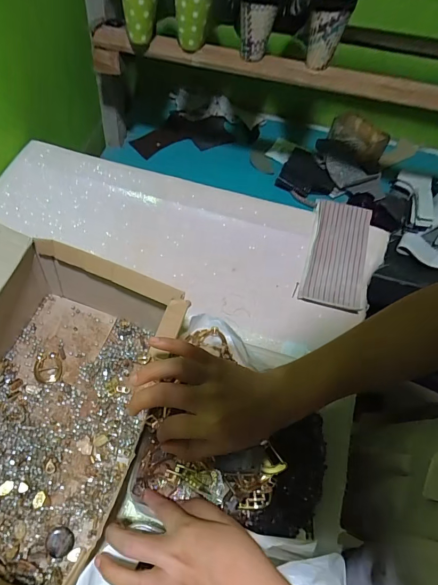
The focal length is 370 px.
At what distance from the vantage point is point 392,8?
0.759m

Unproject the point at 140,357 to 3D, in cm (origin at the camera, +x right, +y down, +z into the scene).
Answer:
(-10.2, 8.5, 45.1)

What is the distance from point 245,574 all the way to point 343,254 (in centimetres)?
44.7

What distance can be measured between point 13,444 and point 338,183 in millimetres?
784

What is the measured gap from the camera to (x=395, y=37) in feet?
2.525

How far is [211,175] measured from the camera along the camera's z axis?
2.874 feet

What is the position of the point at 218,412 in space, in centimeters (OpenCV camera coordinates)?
(-0.2, 9.5, 27.6)

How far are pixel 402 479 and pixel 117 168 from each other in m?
0.595

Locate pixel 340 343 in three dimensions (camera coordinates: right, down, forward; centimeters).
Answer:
(10.1, 4.7, 33.3)

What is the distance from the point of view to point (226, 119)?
3.195 ft

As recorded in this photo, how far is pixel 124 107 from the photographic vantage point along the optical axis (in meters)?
0.845

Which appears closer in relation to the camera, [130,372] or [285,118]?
[130,372]

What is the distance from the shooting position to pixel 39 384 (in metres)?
0.409

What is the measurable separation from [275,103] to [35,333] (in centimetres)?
80.5

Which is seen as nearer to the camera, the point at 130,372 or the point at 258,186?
the point at 130,372

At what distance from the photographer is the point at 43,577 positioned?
29.9 centimetres

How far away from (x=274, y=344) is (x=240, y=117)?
2.234 feet

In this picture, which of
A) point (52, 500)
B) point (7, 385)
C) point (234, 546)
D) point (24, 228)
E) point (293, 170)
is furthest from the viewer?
point (293, 170)

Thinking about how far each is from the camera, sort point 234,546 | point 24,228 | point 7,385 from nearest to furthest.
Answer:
point 234,546, point 7,385, point 24,228

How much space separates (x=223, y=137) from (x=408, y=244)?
485mm

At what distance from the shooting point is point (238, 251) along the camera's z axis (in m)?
0.572

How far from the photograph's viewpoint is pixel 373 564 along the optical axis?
1.372ft

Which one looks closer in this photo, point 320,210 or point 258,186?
point 320,210
